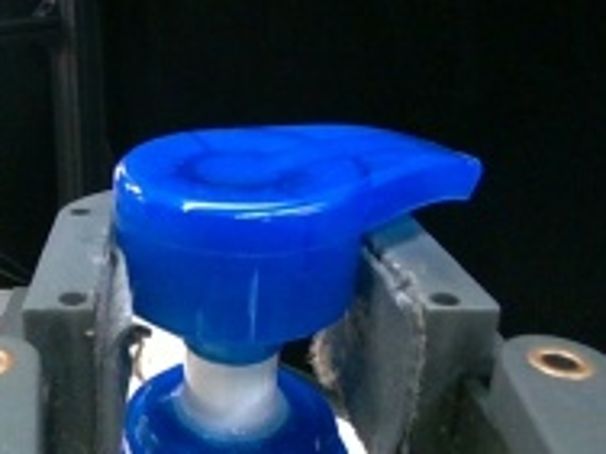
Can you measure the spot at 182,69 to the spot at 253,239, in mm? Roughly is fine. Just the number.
1278

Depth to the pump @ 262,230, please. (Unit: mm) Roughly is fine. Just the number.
83

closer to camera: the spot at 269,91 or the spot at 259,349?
spot at 259,349

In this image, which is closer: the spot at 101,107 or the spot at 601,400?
spot at 601,400

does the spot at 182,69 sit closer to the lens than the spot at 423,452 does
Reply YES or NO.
NO

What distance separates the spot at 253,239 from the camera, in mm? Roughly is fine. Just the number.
83

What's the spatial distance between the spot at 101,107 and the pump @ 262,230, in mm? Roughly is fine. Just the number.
1402

